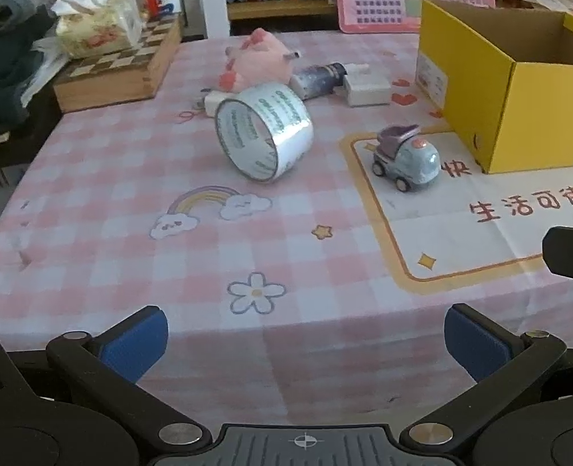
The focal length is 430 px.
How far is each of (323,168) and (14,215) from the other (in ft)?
1.045

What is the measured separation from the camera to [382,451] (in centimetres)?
5.7

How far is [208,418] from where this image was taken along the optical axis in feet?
1.107

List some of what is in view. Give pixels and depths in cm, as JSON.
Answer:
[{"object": "pink plush toy", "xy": [258, 66], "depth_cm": 45.5}, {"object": "white block", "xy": [367, 85], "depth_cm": 47.0}, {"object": "small dark bottle", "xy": [321, 79], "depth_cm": 48.6}, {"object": "small grey toy car", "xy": [407, 158], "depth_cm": 34.8}, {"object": "wooden chequered box", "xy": [118, 71], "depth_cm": 50.4}, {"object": "open yellow cardboard box", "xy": [547, 97], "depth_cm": 31.7}]

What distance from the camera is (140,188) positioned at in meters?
0.392

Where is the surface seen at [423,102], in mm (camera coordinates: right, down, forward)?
(167, -158, 484)

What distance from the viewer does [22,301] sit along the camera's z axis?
0.296m

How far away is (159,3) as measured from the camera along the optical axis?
2.276 feet

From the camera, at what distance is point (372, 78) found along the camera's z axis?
0.479 metres

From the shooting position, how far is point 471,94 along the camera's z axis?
38.0cm

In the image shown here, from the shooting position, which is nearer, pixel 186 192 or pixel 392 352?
pixel 392 352

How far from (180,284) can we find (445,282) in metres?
0.193

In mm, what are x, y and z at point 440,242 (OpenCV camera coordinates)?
(120, 9, 319)

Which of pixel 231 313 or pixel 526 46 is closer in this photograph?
pixel 231 313

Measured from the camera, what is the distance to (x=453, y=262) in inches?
11.94

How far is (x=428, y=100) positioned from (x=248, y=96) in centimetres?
26.3

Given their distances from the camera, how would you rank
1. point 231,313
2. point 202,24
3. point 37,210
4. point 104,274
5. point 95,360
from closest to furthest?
point 95,360
point 231,313
point 104,274
point 37,210
point 202,24

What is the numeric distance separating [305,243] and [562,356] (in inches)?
10.03
